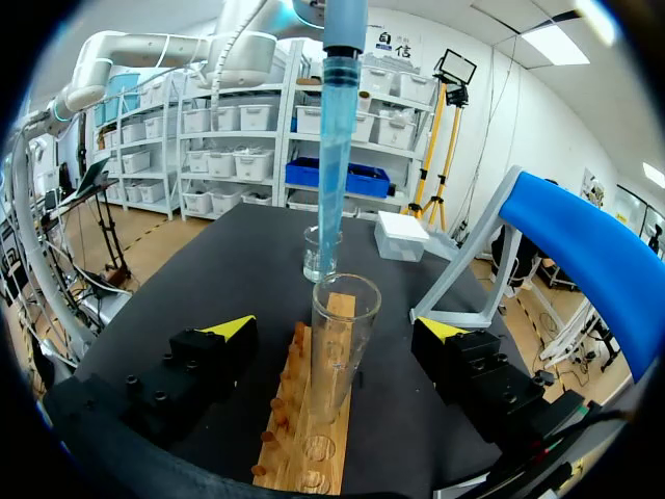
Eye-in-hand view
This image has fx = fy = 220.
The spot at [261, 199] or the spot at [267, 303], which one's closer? spot at [267, 303]
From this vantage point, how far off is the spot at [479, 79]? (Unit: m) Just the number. 1.51
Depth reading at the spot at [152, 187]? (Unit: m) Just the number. 1.97
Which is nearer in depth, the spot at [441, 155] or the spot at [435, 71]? spot at [435, 71]
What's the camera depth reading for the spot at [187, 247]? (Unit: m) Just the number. 0.40
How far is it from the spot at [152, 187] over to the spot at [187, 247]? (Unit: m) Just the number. 2.63
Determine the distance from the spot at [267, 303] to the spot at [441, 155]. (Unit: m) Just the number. 2.29
